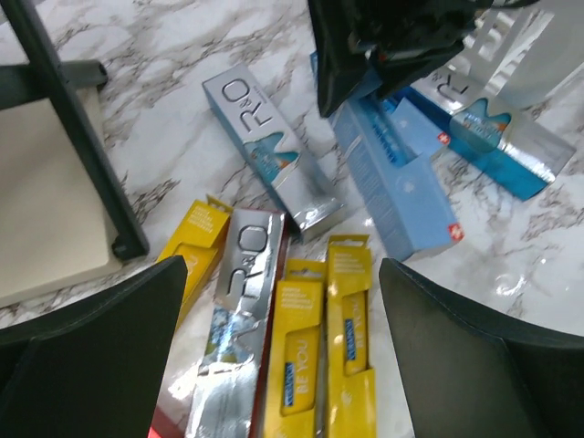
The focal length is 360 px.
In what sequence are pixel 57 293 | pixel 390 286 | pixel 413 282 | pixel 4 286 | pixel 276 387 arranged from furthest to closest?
pixel 57 293 → pixel 4 286 → pixel 276 387 → pixel 390 286 → pixel 413 282

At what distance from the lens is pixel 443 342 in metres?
0.085

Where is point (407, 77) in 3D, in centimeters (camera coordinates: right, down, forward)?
(7.6, -9.8, 23.8)

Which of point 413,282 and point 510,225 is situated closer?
point 413,282

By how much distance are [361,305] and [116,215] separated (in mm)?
221

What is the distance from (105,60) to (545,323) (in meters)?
0.537

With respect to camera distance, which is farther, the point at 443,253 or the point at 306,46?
the point at 306,46

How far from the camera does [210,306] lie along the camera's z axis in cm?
32.6

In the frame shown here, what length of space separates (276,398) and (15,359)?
0.773ft

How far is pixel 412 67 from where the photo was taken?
9.04 inches

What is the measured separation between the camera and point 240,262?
0.294 meters

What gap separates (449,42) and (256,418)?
0.283 metres

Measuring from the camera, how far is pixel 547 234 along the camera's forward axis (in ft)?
1.102

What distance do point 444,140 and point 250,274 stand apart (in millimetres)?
216

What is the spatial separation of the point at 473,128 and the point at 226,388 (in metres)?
0.310

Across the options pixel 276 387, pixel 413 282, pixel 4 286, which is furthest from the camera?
pixel 4 286

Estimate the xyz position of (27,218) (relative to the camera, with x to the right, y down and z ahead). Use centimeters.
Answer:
(-24.8, -0.4, 32.8)

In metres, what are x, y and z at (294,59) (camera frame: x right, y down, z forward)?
(0.000, -0.188, 0.409)

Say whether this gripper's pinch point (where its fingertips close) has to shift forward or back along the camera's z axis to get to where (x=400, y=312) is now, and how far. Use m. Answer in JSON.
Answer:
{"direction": "back", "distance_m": 0.027}

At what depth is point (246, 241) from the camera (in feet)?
0.980

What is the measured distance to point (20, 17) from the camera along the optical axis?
23.5cm

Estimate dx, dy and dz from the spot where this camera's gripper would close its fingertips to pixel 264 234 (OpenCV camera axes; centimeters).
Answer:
(-1.9, -0.9, 15.1)

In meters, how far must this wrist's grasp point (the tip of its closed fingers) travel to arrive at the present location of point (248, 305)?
0.145

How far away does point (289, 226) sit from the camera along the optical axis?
0.326 meters

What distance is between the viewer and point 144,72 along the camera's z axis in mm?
411

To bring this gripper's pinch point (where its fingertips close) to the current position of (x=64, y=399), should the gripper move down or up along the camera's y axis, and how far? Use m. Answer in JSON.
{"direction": "down", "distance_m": 0.019}

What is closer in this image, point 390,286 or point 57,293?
point 390,286
